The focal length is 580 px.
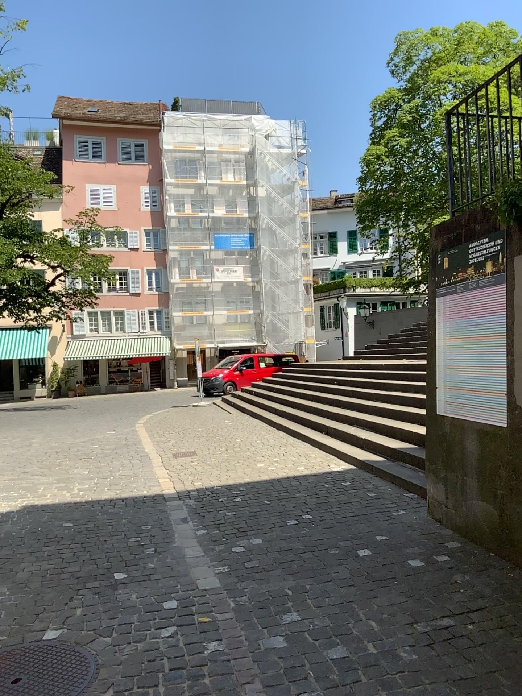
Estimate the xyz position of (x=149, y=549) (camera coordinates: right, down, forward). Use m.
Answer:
(-0.84, 1.52, 4.33)

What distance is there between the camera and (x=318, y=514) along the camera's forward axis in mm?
4973

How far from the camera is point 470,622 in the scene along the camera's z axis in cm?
293

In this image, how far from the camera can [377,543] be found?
4.15 m

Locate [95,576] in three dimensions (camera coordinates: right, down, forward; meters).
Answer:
(-1.11, 1.53, 3.85)

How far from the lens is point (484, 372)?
13.1 ft

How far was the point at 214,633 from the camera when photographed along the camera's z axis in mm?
2990

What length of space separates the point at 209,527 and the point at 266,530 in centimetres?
50

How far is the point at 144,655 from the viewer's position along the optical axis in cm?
280

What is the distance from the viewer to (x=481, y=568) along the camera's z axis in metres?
3.58

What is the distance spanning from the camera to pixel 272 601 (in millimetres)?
3336

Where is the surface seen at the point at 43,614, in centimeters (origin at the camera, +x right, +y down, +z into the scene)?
(-124, 153, 330)

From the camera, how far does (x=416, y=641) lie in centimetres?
279

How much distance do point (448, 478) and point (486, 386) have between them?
35.3 inches
